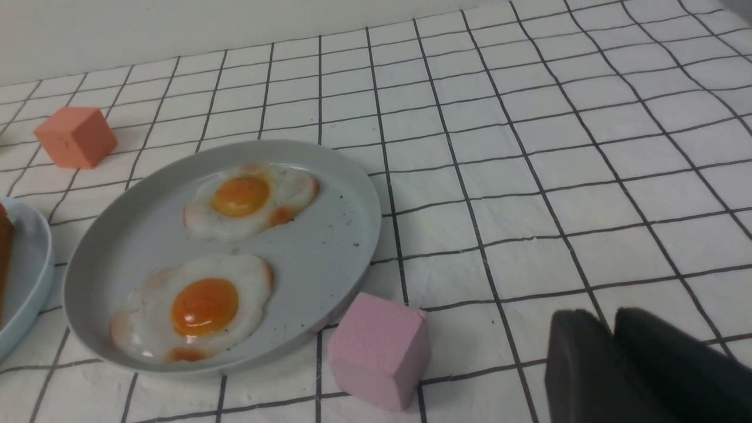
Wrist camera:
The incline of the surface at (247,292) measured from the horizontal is 9°.
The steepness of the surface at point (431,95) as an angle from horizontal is 0°.
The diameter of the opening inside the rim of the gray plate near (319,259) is 175 mm.
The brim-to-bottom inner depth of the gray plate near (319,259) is 17 mm.
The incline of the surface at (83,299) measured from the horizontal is 49°.
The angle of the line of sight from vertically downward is 48°.
